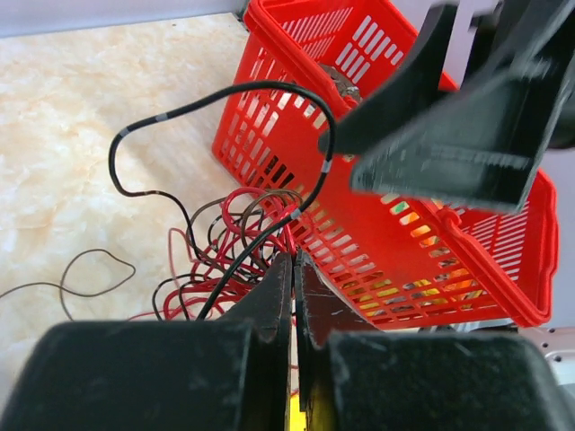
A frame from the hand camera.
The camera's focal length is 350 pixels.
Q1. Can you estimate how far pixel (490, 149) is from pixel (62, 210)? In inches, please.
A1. Just about 16.5 inches.

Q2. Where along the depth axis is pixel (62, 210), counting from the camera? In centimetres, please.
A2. Maybe 39.1 centimetres.

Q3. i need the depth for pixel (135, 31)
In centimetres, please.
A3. It's roughly 57.3 centimetres from the lens.

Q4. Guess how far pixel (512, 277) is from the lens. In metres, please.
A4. Roughly 0.430 metres.

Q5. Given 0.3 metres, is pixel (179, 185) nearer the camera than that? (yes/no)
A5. No.

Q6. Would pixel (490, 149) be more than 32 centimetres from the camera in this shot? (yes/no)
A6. No.

